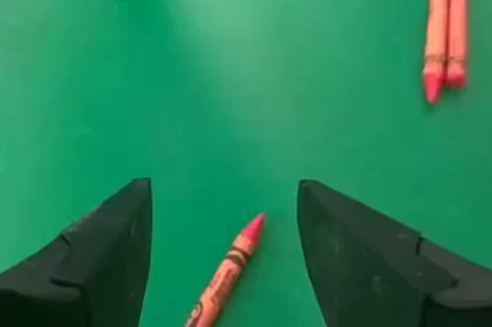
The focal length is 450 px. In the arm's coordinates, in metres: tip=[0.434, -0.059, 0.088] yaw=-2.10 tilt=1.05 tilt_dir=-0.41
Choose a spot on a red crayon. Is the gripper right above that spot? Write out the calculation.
Red crayon: pixel (215, 291)
Going straight down, the gripper lands at: (259, 308)
Offset right in the picture: about -0.017 m
Offset up in the picture: about 0.007 m
Picture right, in the arm's axes = (cos(yaw), sin(yaw)) = (cos(-2.10), sin(-2.10)) = (-0.505, -0.863)
Picture up, in the arm's axes = (-sin(yaw), cos(yaw)) = (0.863, -0.505)
Move = offset right * picture right + offset up * picture up = -0.017 * (-0.505, -0.863) + 0.007 * (0.863, -0.505) = (0.015, 0.011) m
Target = tip + move = (0.434, -0.059) + (0.015, 0.011) = (0.449, -0.048) m
Length of the move = sqrt(0.015^2 + 0.011^2) = 0.019 m
Lined up (within 0.02 m)? 0.019 < 0.02, so yes
